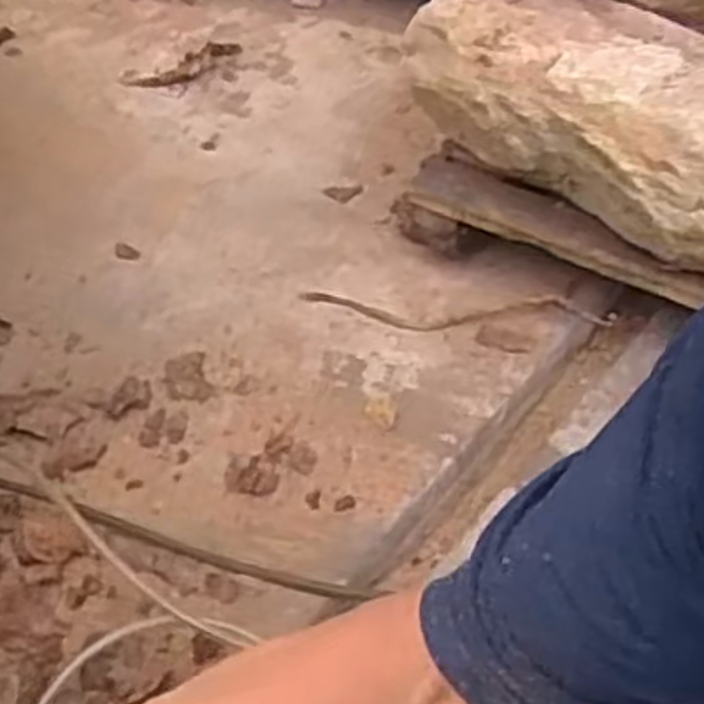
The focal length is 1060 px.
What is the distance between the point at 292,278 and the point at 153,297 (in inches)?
7.36

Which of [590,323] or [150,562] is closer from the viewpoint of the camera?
[150,562]

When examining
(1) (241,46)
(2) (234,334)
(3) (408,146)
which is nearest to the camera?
(2) (234,334)

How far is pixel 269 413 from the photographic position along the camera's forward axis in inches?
48.36

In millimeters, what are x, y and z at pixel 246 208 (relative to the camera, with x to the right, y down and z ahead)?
(-154, -211, 1554)

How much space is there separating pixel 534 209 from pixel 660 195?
0.719ft

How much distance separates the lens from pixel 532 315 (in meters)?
1.287

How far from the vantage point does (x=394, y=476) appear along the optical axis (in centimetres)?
113.2

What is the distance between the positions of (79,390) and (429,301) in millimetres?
443

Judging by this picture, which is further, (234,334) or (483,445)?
(234,334)

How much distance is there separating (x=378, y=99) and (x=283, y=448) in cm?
78.3

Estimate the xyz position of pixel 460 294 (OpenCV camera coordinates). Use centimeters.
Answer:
(13.8, -7.3, 134.4)

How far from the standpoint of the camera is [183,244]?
1496 mm

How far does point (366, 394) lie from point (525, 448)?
194 mm

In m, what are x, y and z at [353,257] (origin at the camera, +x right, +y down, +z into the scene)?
(0.003, -0.129, 1.439)

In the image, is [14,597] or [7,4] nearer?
[14,597]

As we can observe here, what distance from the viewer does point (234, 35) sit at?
1.998m

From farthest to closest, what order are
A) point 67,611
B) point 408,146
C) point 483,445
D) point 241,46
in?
point 241,46, point 408,146, point 483,445, point 67,611

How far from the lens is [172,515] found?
1.119 metres

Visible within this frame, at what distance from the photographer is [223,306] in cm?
138.0

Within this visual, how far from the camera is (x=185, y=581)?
105.8 cm

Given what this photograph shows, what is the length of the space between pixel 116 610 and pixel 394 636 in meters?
0.729

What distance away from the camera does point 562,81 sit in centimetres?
114.3
